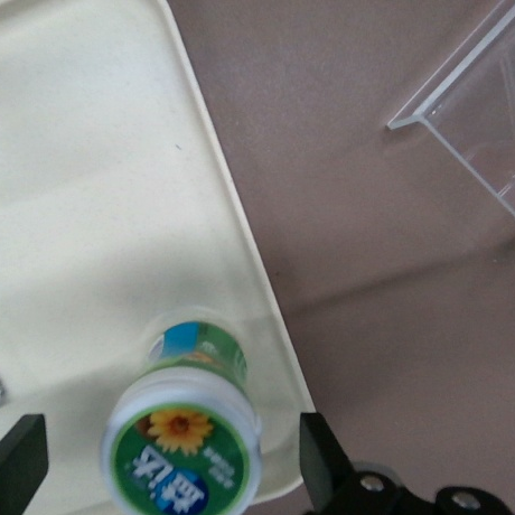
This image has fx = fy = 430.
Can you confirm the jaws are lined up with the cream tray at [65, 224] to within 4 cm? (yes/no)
no
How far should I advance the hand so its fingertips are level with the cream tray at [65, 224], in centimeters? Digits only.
6.6
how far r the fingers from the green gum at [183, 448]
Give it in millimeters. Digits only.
16
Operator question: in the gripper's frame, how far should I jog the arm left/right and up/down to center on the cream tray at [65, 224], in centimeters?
left: 5.9, up: 6.8
